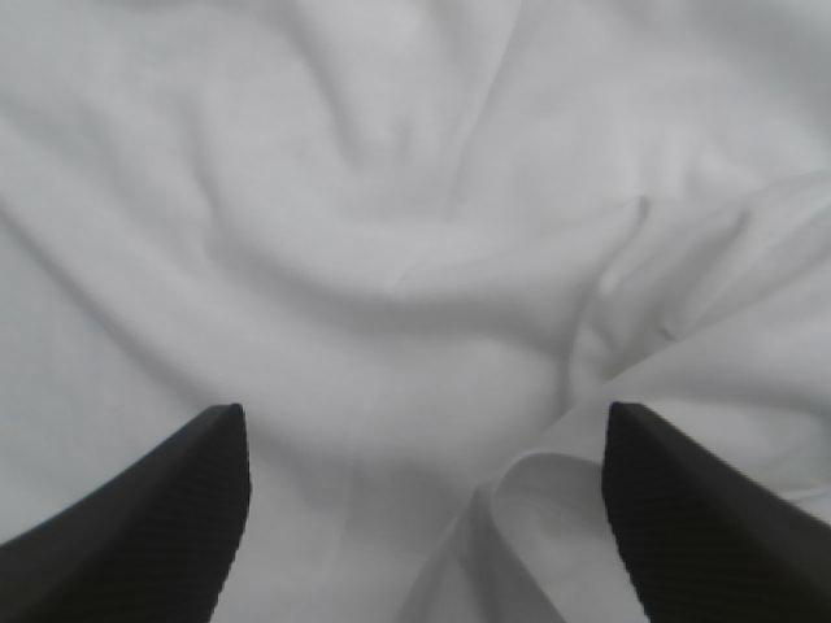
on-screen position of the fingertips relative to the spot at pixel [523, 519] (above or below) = above
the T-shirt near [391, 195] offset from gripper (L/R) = 9 mm to the left
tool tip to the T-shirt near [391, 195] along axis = 101 mm
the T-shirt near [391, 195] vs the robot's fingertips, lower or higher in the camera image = higher
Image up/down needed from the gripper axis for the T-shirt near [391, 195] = up
